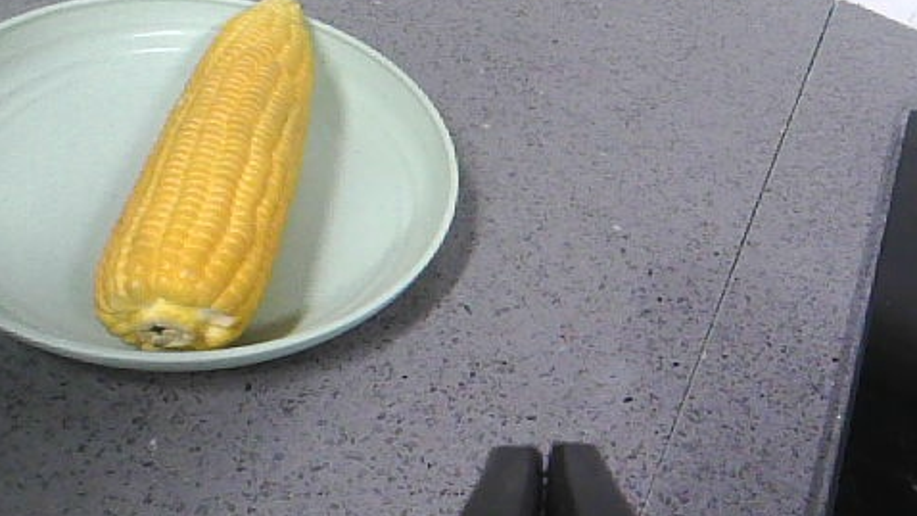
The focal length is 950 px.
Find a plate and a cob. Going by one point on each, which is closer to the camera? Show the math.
Plate: at (56, 98), depth ≈ 37.6 cm
Cob: at (185, 271), depth ≈ 28.9 cm
Compare the depths: 28.9 < 37.6
Closer: cob
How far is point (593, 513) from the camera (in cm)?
9.6
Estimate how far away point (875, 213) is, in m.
0.475
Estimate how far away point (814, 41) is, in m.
0.576
